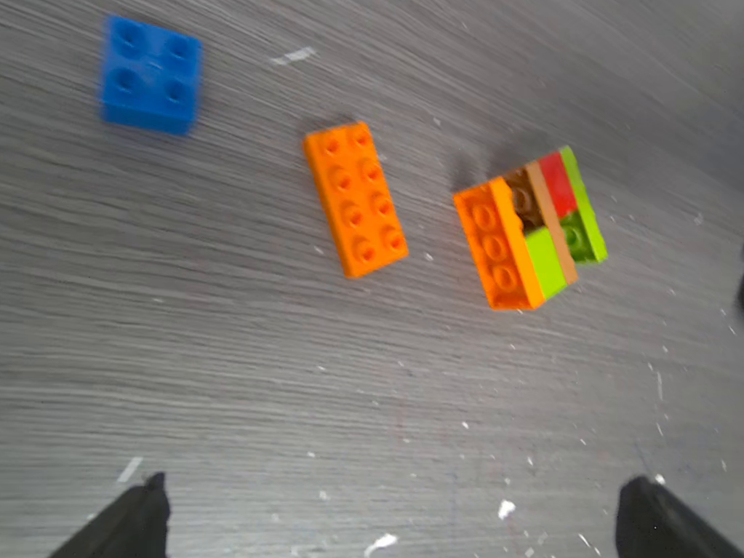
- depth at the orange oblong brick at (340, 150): 22.4 cm.
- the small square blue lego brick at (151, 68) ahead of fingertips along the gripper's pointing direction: 12.5 cm.
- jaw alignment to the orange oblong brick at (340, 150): 2.0 cm to the left, then 2.1 cm up.
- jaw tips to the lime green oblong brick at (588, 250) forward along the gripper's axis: 17.6 cm.
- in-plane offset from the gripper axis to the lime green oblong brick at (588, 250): 11.2 cm to the right, then 3.9 cm down.
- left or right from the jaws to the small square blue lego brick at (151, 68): Left.
